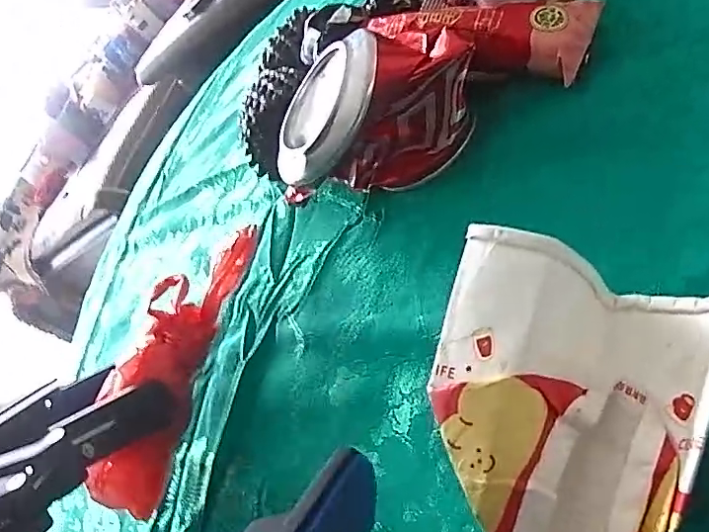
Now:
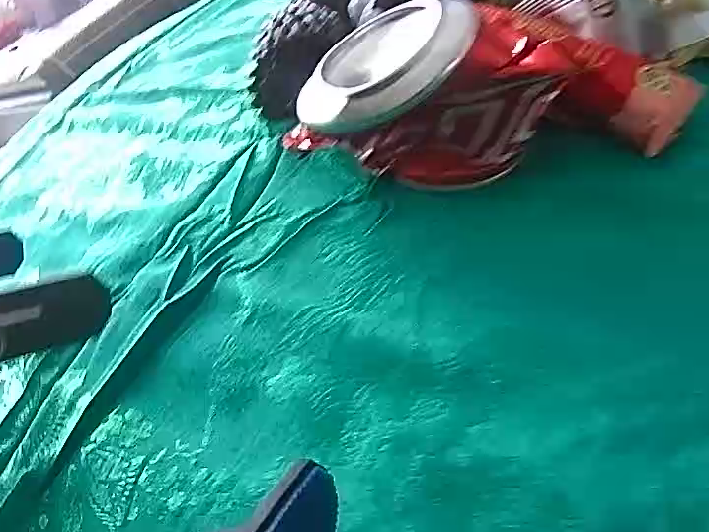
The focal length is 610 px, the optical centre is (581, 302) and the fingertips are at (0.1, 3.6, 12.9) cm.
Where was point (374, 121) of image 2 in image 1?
[333, 161]
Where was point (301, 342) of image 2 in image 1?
[344, 353]
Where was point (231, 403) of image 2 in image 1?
[308, 420]
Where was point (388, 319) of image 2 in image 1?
[398, 311]
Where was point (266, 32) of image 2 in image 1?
[243, 111]
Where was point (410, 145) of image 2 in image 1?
[381, 158]
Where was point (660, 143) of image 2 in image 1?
[573, 71]
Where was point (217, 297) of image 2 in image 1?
[279, 341]
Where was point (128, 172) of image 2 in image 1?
[191, 267]
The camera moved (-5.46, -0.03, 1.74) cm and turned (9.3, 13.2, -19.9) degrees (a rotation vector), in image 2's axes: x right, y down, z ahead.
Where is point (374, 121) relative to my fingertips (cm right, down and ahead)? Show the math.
In image 1: (333, 161)
Lens distortion: significant, but it mostly cancels in the depth
Without the rotation = (333, 161) rotated by (-9.3, -13.2, 19.9) degrees = (220, 144)
Shift in x = 220 − 374 = -154 px
Pixels from centre = 220 − 581 = -361 px
Depth = (focal length × move right − pixels from centre × move ahead) ÷ shift = (610 × (-5.46) − (-361) × 1.74) ÷ (-154) = (-3330.6 − (-628.14)) ÷ (-154) = -2702.46 ÷ (-154) = 17.5 cm
Right of the camera ≈ -6.4 cm
Down from the camera ≈ -5.6 cm
From the fingertips = (right, down, depth) − fingertips = (-6.4, -5.6, 17.5) − (0.1, 3.6, 12.9) = (-6.5, -9.2, 4.6) cm
Between the fingers? no
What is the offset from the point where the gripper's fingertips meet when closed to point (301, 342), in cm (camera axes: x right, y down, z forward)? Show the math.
In image 1: (344, 353)
Lens distortion: significant, but it mostly cancels in the depth
Without the rotation = (344, 353) rotated by (-9.3, -13.2, 19.9) degrees = (137, 342)
Shift in x = 137 − 301 = -164 px
Pixels from centre = 137 − 581 = -444 px
Depth = (focal length × move right − pixels from centre × move ahead) ÷ shift = (610 × (-5.46) − (-444) × 1.74) ÷ (-164) = (-3330.6 − (-772.56)) ÷ (-164) = -2558.04 ÷ (-164) = 15.6 cm
Right of the camera ≈ -7.7 cm
Down from the camera ≈ 1.1 cm
From the fingertips = (right, down, depth) − fingertips = (-7.7, 1.1, 15.6) − (0.1, 3.6, 12.9) = (-7.8, -2.5, 2.7) cm
Between the fingers? no
